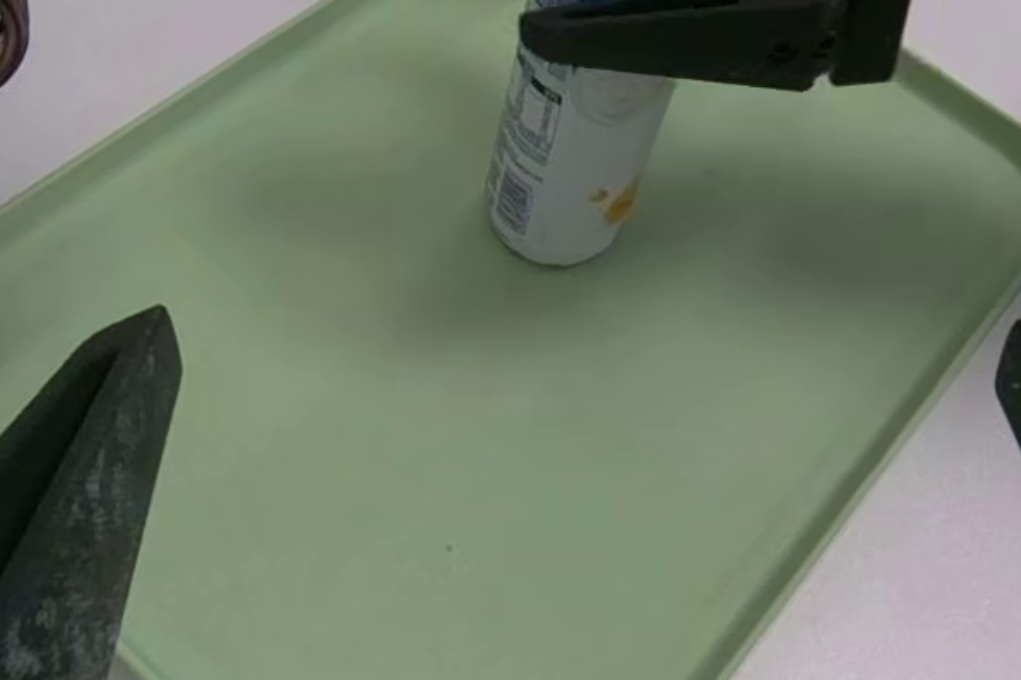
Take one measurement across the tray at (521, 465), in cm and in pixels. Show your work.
Physical span ≈ 27.2 cm
Edges: (234, 60), (781, 600)
Span in pixels = √((781 - 234)² + (600 - 60)²) = 769 px
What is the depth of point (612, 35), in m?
0.265
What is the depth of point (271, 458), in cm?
34.1
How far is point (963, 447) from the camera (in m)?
0.380
